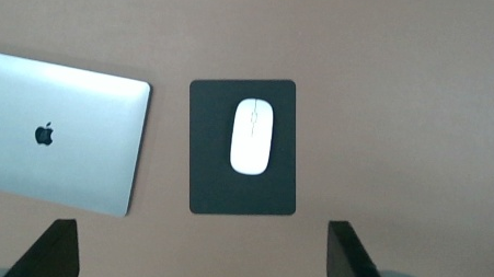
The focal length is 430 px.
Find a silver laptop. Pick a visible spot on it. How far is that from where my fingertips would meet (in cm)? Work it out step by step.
Where the fingertips would meet: pixel (202, 242), depth ≈ 16.4 cm
Silver laptop: pixel (46, 131), depth ≈ 66.3 cm
Forward = object depth − fingertip depth = 66.3 − 16.4 = 49.9 cm
Right of the fingertips ≈ -27.6 cm
Down from the fingertips ≈ 1.5 cm
Total distance = √(forward² + right² + down²) = √(49.9² + (-27.6)² + 1.5²) = 57.0 cm
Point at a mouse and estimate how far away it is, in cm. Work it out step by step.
Location: (253, 122)
Edge pixels: (247, 174), (256, 98)
Size in pixels = √((256 − 247)² + (174 − 98)²) = 77 px
Physical size ≈ 11.7 cm
Distance from the camera = focal length × physical size / size in pixels = 430 × 11.7 / 77 = 65.3 cm
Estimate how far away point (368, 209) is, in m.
0.648
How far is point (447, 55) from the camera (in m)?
0.650
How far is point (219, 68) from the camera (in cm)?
66.3
